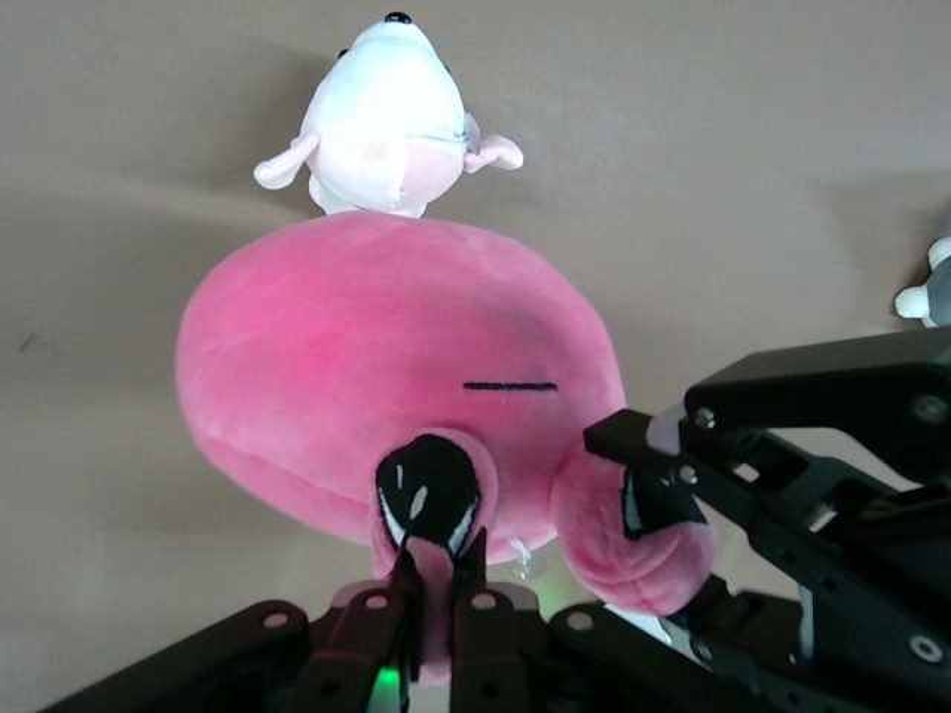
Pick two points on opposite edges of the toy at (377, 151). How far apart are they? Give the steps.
Real size: about 9.6 cm
Opposite edges: (321, 84), (424, 208)
Apparent size = sqrt((424 - 321)^2 + (208 - 84)^2) = 161 px
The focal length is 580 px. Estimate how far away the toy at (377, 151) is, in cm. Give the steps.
Distance = focal length * real size / apparent size = 580 * 9.6 / 161 = 34.6 cm
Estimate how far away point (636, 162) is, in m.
0.563
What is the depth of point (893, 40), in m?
0.606
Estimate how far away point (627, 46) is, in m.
0.523
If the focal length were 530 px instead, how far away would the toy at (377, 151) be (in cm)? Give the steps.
Distance = focal length * real size / apparent size = 530 * 9.6 / 161 = 31.6 cm
